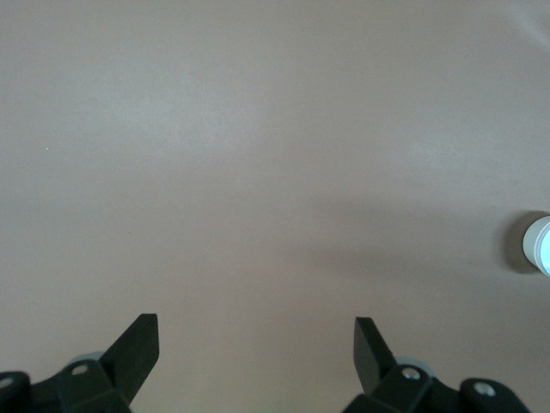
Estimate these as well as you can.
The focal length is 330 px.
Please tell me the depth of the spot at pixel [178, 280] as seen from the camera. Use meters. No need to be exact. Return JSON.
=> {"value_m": 0.62}
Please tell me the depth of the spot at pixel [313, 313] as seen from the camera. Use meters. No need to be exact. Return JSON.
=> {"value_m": 0.63}
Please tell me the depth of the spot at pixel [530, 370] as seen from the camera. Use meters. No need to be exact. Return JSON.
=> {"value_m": 0.65}
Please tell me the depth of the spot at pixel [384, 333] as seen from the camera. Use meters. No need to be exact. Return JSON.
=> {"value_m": 0.64}
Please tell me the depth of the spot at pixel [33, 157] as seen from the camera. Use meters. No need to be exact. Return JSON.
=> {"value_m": 0.59}
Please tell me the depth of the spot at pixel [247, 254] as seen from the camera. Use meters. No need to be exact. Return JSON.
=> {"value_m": 0.62}
